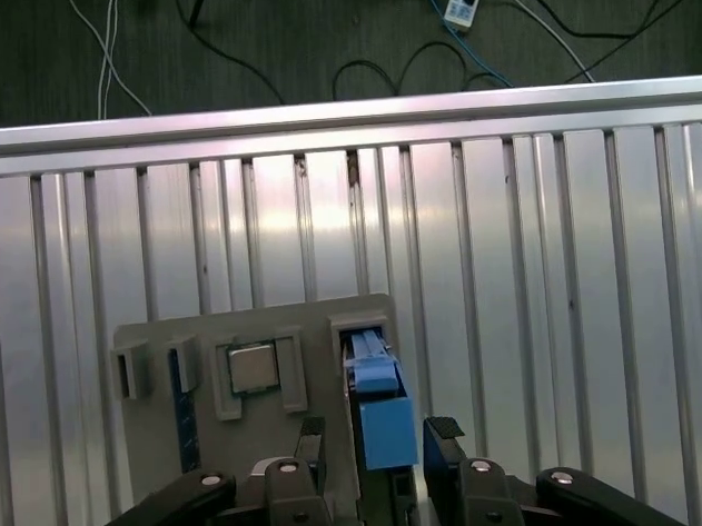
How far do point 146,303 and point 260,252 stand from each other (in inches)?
3.70

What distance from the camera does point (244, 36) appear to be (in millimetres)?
1180

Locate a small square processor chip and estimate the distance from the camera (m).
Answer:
(251, 367), 0.312 m

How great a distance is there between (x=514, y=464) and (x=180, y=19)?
1307mm

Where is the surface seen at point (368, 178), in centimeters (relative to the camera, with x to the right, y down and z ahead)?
(1.4, -6.4, 33.7)

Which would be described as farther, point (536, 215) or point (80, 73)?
point (80, 73)

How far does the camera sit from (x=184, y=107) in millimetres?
1177

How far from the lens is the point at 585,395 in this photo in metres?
0.34

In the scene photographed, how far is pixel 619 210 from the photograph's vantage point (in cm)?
34.4

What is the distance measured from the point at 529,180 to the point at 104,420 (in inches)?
14.61

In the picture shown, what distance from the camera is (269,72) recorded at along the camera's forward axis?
118.1cm

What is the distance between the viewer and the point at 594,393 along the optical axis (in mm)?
337

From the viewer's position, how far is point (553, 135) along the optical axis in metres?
0.34

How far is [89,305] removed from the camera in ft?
1.08

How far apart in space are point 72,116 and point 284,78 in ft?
1.90

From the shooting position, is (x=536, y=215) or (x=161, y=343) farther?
(x=536, y=215)

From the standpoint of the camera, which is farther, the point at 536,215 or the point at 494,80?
the point at 494,80

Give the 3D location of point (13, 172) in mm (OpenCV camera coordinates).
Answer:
(-254, -68, 328)
